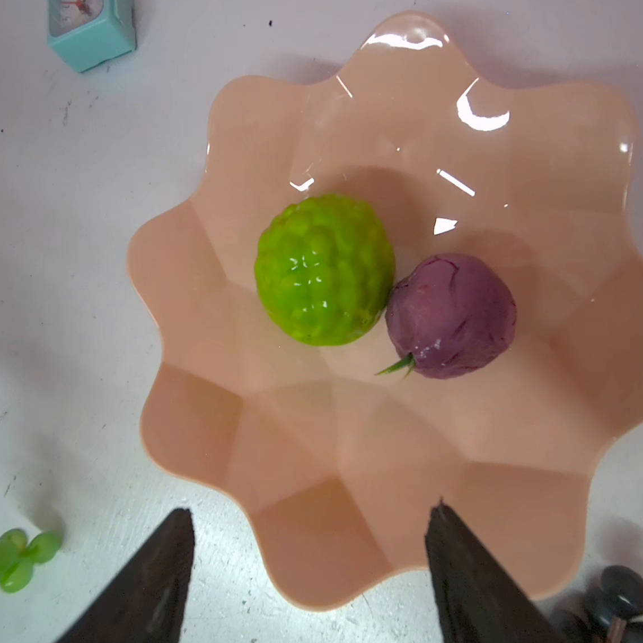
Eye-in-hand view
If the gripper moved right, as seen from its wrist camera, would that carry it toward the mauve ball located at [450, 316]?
yes
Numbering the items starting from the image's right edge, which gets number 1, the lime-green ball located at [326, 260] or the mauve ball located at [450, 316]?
the mauve ball
